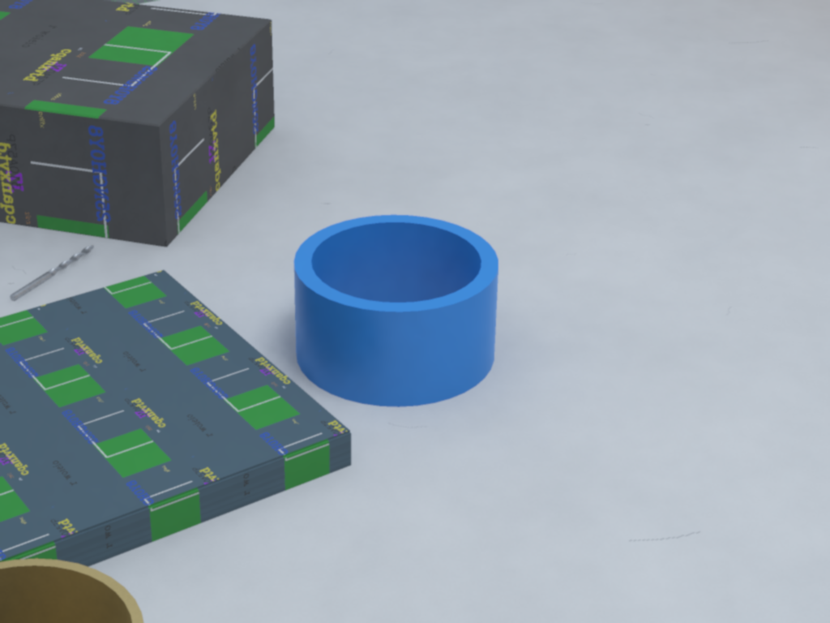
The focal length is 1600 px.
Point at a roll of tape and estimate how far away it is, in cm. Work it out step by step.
Location: (395, 334)
Edges: (295, 311), (496, 311)
Size in pixels = 496 - 295 = 201 px
Real size ≈ 8.9 cm
Distance from the camera = focal length * real size / size in pixels = 1600 * 8.9 / 201 = 70.8 cm
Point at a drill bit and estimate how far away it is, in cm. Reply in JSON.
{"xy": [49, 274], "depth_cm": 79.3}
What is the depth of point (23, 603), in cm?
45.2
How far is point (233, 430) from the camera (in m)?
0.65
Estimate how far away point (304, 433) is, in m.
0.65
